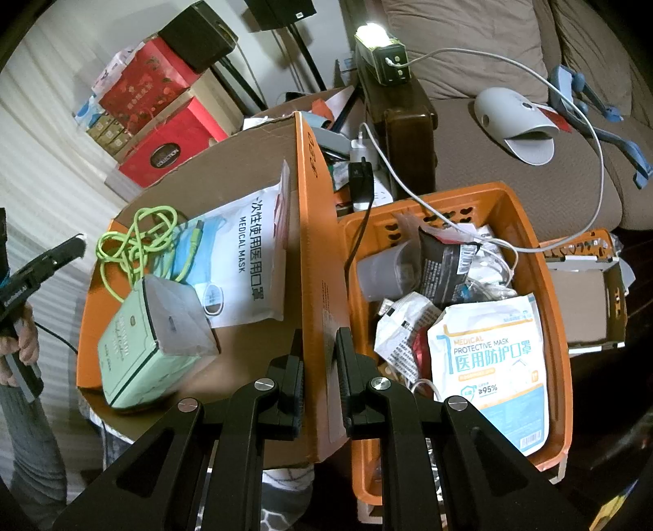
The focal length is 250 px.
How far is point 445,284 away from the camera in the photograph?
230 mm

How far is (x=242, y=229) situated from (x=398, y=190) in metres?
0.274

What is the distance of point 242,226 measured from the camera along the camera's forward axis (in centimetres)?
23.6

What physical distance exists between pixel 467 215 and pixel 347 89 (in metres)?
0.536

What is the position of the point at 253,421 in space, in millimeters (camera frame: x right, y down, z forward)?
(-19, 43, 62)

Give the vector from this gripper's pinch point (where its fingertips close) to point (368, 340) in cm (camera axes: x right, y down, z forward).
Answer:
(5.3, 4.1, 14.3)

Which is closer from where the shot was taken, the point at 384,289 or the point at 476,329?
the point at 476,329

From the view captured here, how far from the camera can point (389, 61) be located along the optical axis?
0.921 feet

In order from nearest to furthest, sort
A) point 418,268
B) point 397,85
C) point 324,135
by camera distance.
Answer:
point 418,268, point 397,85, point 324,135

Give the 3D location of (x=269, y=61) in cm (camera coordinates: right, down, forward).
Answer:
(-20.3, -84.6, 73.7)

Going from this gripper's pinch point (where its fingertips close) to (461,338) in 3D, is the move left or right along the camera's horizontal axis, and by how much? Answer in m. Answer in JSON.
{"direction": "right", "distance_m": 0.129}

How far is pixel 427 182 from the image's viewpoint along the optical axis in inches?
14.94

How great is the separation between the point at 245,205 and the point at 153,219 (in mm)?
142

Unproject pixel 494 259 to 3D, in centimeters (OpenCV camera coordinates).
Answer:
(21.6, -1.5, 25.7)

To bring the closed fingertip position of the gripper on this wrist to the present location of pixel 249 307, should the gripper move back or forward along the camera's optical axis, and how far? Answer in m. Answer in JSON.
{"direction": "forward", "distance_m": 0.084}

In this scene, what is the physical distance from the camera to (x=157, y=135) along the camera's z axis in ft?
1.689

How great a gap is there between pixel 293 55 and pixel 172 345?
107.2 centimetres

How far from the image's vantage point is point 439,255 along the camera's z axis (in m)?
0.226

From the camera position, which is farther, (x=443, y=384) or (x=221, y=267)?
(x=221, y=267)

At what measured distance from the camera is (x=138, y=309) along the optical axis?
0.169 metres

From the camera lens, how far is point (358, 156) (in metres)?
0.433

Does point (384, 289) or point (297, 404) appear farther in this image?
point (384, 289)

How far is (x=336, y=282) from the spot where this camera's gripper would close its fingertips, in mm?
45

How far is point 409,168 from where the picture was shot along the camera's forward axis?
14.12 inches

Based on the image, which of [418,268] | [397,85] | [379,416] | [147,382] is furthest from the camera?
[397,85]

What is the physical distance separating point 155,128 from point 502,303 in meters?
0.857

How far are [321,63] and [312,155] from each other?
95.4 cm
